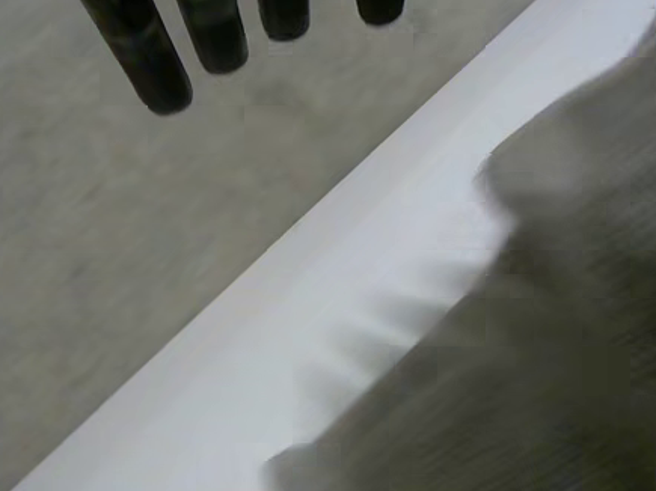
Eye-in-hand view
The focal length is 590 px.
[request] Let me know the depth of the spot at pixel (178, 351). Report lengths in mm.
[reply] 506mm
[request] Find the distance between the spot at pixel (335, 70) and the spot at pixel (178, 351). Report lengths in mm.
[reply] 313mm
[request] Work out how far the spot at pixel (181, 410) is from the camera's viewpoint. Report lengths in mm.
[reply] 375mm
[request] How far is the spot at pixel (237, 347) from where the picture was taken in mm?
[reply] 399mm
